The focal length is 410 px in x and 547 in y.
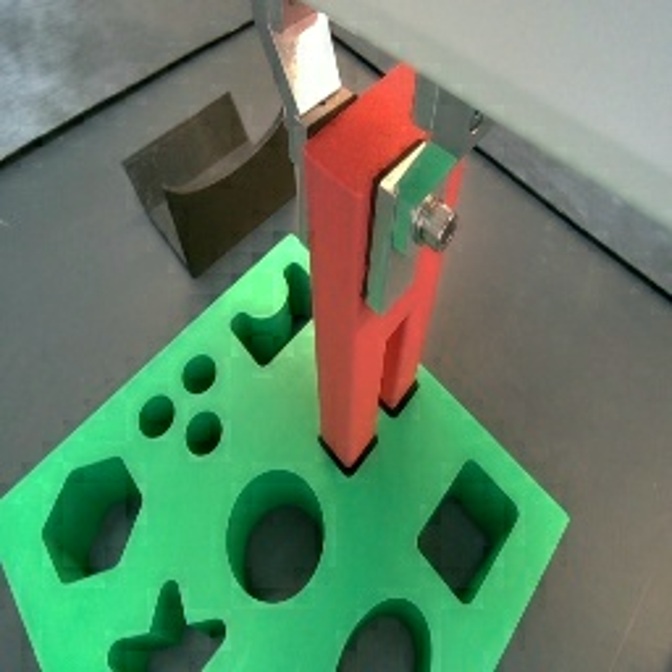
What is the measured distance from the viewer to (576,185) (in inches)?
15.42

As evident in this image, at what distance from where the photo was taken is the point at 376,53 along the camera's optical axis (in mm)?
507

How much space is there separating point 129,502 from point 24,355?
143 mm

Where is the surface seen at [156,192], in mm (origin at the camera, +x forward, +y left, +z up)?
(390, 164, 104)

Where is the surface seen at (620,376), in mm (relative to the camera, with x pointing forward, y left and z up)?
(318, -229, -22)

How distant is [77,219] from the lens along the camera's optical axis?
15.54 inches

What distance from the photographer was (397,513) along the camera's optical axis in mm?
226

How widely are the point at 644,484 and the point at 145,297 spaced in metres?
0.397

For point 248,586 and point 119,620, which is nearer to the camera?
point 119,620

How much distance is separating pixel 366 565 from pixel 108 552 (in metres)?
0.169

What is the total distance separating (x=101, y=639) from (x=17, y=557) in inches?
2.41

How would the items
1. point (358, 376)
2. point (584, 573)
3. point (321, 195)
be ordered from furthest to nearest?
point (584, 573), point (358, 376), point (321, 195)

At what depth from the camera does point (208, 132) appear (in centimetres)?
40.6

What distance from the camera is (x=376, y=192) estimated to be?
0.119 metres

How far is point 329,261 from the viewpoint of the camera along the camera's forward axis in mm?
139

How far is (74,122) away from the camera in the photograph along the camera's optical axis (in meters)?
0.458

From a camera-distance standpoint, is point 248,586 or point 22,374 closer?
point 248,586

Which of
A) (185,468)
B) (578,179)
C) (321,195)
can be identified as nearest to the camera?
(321,195)

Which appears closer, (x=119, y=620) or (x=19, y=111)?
(x=119, y=620)

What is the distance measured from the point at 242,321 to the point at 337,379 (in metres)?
0.128

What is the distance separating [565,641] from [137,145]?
496 mm

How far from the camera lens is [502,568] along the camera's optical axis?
0.214 meters

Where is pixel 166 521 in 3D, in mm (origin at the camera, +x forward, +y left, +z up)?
(225, 89, -75)
